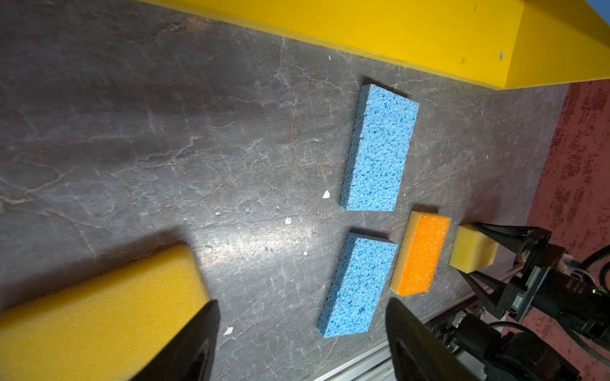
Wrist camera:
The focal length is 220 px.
If you walked around to the far side and faced the camera, would the blue sponge at x=386, y=114 be on your left or right relative to the thick yellow sponge at x=92, y=331?
left

Sweeping the gripper from the image's right edge toward its left edge, which object does it meet first, the thick yellow sponge at x=92, y=331 or the blue sponge at x=386, y=114?
the blue sponge

Dragging both straight at the camera, does the thick yellow sponge at x=92, y=331 reach it before the blue sponge at x=386, y=114?
yes

